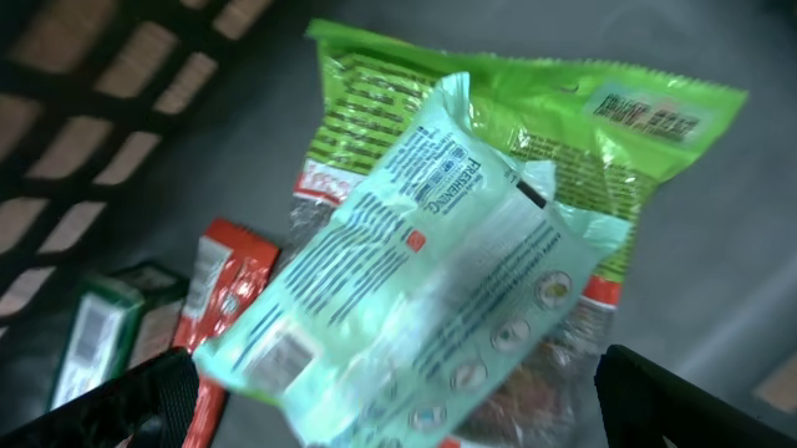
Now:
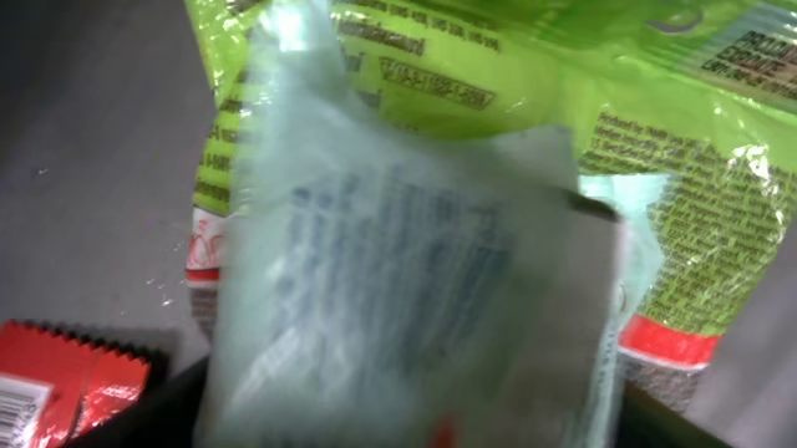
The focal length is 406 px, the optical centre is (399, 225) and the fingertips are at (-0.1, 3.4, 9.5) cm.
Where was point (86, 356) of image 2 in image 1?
[249, 239]
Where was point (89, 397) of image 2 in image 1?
[247, 260]
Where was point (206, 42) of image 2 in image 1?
[325, 83]
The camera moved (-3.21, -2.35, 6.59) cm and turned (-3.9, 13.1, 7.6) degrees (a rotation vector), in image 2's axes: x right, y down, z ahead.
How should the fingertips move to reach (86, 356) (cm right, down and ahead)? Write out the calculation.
Same point in image 1: (249, 239)
Lens distortion: small
Without the rotation = (249, 239) rotated by (3.9, -13.1, -7.6) degrees = (134, 240)
Parallax in y = 240 - 356 = -116 px
Pixels from centre = 240 - 225 = 15 px
Depth = (focal length * move down - pixels from centre * move ahead) / parallax = (406 * (-2.35) - 15 * 6.59) / (-116) = (-954.1 - 98.85) / (-116) = -1052.95 / (-116) = 9.1 cm
Right of the camera = (x - centre x) * depth / focal length = (86 - 399) * 9.1 / 406 = -7.0 cm
Down from the camera = (y - centre y) * depth / focal length = (356 - 225) * 9.1 / 406 = 2.9 cm
Offset = (right, down, depth) - fingertips = (-7.0, 2.9, 9.1) - (-0.1, 3.4, 9.5) = (-6.9, -0.5, -0.4) cm
Between the fingers? no
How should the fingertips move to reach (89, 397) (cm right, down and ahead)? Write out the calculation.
Same point in image 1: (247, 260)
Lens distortion: small
Without the rotation = (247, 260) rotated by (3.9, -13.1, -7.6) degrees = (136, 264)
Parallax in y = 264 - 397 = -133 px
Pixels from centre = 264 - 225 = 39 px
Depth = (focal length * move down - pixels from centre * move ahead) / parallax = (406 * (-2.35) - 39 * 6.59) / (-133) = (-954.1 - 257.01) / (-133) = -1211.11 / (-133) = 9.1 cm
Right of the camera ≈ -7.1 cm
Down from the camera ≈ 3.9 cm
Offset = (right, down, depth) - fingertips = (-7.1, 3.9, 9.1) - (-0.1, 3.4, 9.5) = (-7.0, 0.5, -0.4) cm
Between the fingers? no
